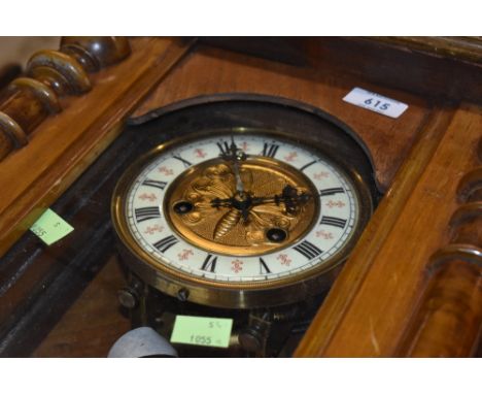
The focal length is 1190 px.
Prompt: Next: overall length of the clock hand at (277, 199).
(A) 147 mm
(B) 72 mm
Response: B

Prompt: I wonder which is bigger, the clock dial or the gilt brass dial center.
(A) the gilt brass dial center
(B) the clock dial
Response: B

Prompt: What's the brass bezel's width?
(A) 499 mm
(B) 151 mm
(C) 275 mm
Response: B

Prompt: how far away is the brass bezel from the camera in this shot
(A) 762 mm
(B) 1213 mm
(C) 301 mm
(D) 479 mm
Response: A

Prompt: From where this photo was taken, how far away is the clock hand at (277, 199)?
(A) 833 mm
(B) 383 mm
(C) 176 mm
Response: A

